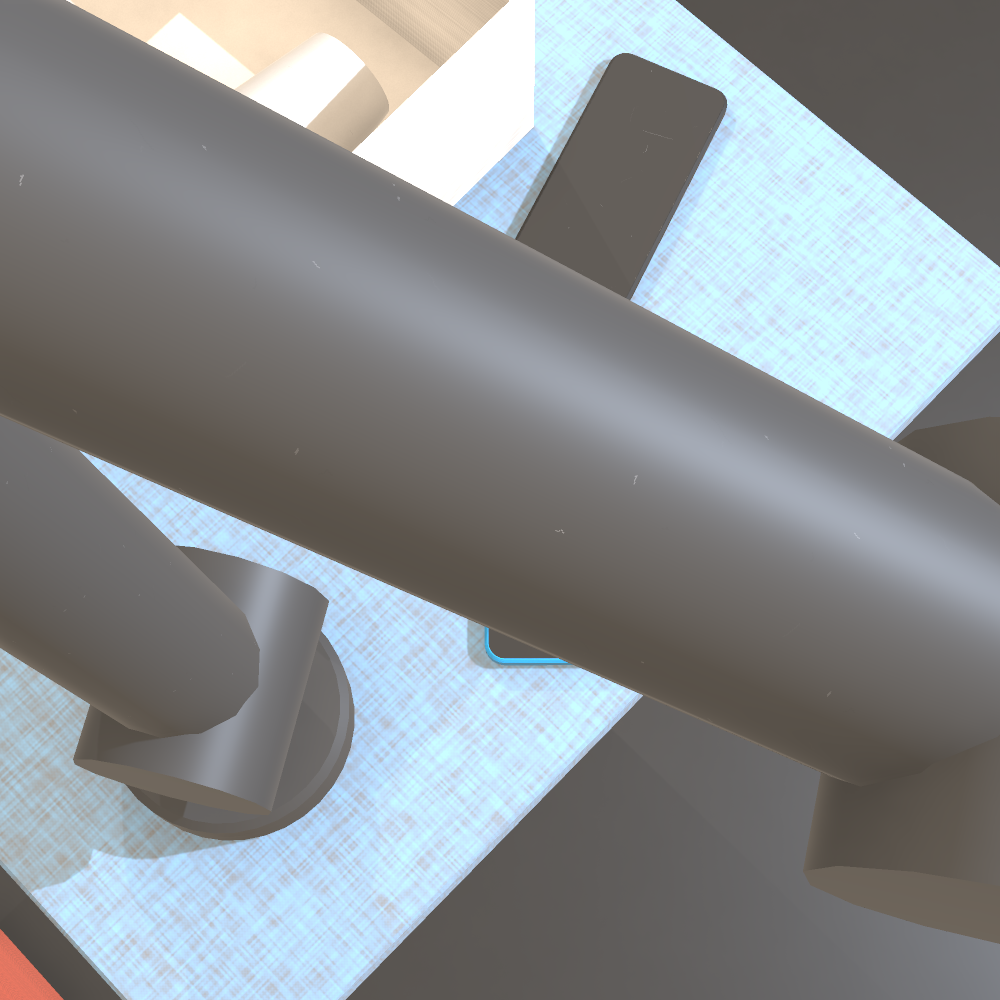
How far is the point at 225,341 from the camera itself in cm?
27.8

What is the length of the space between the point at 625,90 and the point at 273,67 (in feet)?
0.634

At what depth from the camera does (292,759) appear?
2.695 feet

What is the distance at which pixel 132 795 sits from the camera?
2.796ft

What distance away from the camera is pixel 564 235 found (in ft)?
3.056

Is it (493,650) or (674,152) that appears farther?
(674,152)

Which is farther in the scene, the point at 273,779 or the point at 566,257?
the point at 566,257

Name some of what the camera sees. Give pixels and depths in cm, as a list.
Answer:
- phone (624, 172): 94.2 cm

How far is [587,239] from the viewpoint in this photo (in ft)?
3.053

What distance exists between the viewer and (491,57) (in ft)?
2.798

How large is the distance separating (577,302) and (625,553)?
45mm

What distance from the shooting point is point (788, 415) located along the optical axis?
0.327 m

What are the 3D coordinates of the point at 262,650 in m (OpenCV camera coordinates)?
(-0.100, 0.063, 0.741)

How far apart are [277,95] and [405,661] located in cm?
29.0

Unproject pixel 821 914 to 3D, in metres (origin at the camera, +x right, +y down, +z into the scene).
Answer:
(0.320, 0.413, 1.755)

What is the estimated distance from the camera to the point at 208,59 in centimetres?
97.3

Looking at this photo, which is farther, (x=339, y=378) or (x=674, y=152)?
(x=674, y=152)

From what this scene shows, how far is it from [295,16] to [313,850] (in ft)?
1.505
